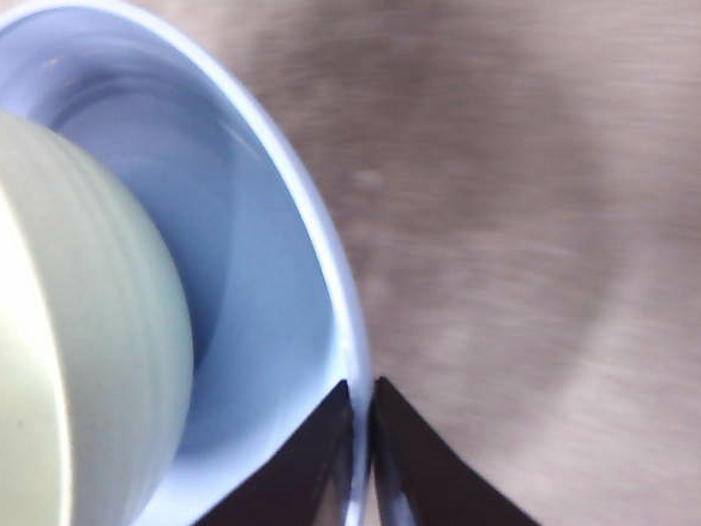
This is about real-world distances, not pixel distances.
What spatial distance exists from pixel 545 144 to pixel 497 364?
0.073 metres

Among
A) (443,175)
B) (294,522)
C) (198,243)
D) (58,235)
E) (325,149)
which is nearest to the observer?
(294,522)

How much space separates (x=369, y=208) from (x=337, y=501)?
0.411 feet

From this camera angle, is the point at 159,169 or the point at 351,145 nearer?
the point at 159,169

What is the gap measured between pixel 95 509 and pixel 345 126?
151 mm

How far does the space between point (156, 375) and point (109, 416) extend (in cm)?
1.8

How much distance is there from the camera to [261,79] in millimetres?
233

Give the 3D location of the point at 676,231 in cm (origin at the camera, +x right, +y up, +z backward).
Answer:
(9.2, 0.9, -15.2)

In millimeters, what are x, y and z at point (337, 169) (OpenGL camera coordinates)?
(-5, 36, -211)

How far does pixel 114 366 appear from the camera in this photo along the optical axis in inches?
4.71

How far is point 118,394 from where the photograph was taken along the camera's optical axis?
0.392ft

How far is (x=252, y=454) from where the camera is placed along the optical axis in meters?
0.155

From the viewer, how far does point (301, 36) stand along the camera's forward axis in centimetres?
22.2

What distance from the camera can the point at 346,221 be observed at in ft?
0.685

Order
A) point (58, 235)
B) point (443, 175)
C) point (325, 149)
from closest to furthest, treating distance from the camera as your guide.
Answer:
point (58, 235), point (443, 175), point (325, 149)

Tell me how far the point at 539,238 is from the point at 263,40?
144mm

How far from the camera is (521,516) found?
2.77 inches

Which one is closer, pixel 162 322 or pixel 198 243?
pixel 162 322

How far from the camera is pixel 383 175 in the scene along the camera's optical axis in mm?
201

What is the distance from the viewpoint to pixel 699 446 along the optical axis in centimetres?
14.9

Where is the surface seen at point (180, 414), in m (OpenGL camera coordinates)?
(-0.046, -0.041, -0.147)

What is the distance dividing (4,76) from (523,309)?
0.589 ft

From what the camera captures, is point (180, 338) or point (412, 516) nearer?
point (412, 516)
